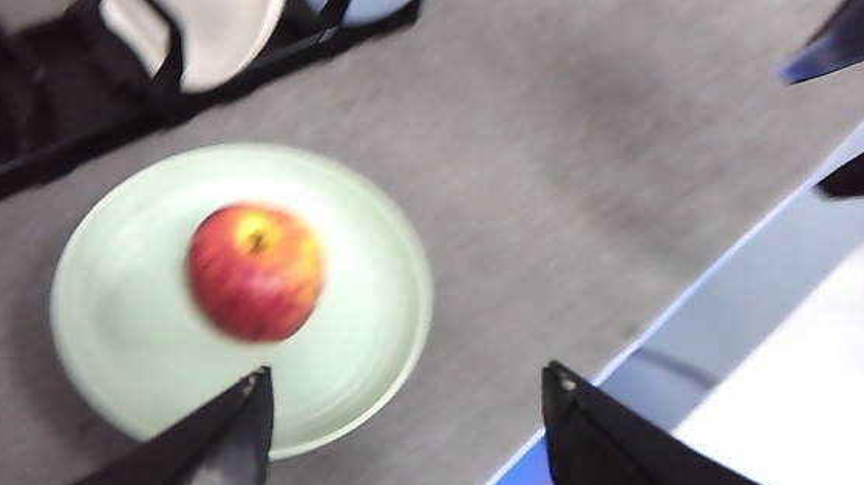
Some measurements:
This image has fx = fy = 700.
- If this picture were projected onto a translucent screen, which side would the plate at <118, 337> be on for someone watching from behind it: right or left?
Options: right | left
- right
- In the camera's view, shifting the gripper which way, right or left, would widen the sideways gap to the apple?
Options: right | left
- right
